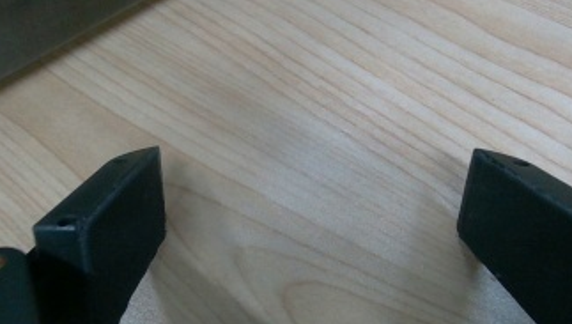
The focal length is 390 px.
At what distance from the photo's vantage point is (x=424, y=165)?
0.365ft

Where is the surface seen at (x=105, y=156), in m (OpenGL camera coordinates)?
(-0.052, 0.002, -0.110)

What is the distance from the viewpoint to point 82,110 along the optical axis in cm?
11.7

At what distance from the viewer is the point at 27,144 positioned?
11.1cm

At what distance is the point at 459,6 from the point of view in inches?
5.55

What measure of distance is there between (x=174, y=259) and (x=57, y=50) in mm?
86

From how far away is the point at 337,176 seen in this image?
0.11 metres

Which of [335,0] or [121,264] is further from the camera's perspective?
[335,0]

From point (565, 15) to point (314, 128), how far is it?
0.10m

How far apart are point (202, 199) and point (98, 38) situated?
0.240 feet

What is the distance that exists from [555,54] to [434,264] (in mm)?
88

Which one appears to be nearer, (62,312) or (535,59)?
(62,312)

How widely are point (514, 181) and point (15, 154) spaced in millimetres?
128

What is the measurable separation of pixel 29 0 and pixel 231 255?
9.7 cm

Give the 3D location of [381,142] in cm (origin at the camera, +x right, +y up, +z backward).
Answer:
(2.8, 0.6, -11.4)

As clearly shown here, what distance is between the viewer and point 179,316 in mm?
91

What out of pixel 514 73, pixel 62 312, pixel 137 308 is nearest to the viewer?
pixel 62 312

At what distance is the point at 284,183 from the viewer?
4.24 inches

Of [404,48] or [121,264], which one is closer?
[121,264]

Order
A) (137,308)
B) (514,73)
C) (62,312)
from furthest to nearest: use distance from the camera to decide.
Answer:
1. (514,73)
2. (137,308)
3. (62,312)

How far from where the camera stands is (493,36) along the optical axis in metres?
0.13

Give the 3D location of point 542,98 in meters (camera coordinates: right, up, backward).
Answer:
(0.081, 0.020, -0.123)

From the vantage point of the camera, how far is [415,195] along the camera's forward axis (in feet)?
0.35
